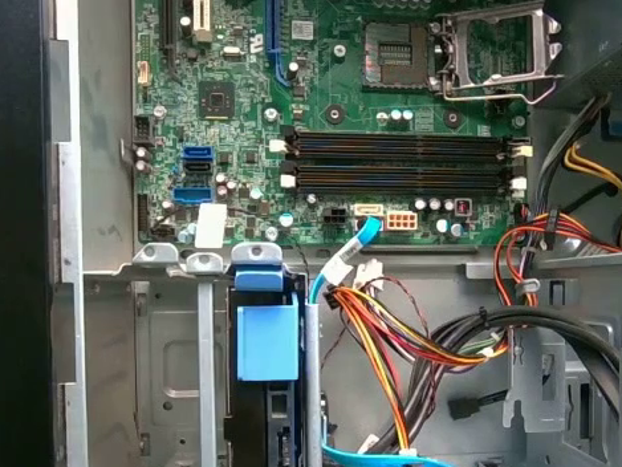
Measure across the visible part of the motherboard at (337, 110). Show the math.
Actual size ≈ 24.6 cm
Endpoints: (135, 110), (527, 110)
Size in pixels = 527 − 135 = 392 px
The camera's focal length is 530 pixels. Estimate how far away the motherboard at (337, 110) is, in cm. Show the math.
Distance = focal length × actual size ÷ size in pixels = 530 × 24.6 ÷ 392 = 33.3 cm
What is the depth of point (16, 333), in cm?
16.1
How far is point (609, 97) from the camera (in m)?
0.327
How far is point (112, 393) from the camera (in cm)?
27.7
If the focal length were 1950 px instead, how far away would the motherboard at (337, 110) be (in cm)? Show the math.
Distance = focal length × actual size ÷ size in pixels = 1950 × 24.6 ÷ 392 = 122.4 cm
